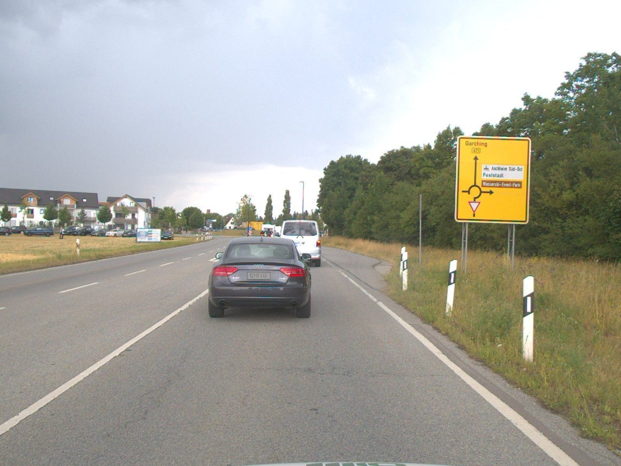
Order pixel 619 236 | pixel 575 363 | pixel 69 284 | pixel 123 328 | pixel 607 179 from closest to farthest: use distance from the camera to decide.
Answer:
1. pixel 575 363
2. pixel 123 328
3. pixel 69 284
4. pixel 619 236
5. pixel 607 179

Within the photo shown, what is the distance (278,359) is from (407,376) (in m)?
1.62

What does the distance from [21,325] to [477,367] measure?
23.9ft

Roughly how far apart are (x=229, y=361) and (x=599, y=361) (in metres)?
4.15

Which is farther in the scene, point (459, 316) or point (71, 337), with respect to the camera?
point (459, 316)

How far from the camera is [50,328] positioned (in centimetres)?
998

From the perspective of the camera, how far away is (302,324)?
10.6 m

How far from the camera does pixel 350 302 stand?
13862 mm

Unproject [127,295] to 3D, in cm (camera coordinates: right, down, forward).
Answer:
(-433, 140, 1491)

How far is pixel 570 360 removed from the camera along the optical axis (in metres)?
6.84

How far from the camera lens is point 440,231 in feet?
156

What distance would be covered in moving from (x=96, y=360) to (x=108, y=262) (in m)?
23.7

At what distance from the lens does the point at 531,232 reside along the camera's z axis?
32328 millimetres

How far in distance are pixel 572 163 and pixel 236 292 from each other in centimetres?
2475

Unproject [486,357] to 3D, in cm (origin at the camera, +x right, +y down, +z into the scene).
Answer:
(221, 149, 785)

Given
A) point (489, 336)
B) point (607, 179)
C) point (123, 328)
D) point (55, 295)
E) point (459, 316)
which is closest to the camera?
point (489, 336)

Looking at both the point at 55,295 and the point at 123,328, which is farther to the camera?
the point at 55,295

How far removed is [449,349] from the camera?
27.9ft

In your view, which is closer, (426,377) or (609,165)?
(426,377)

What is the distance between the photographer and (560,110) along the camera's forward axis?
49793 mm

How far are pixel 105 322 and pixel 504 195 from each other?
15.8 metres

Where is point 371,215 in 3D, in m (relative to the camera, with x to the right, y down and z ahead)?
(6.67, -1.84, 67.95)

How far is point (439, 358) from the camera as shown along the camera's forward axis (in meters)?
7.81
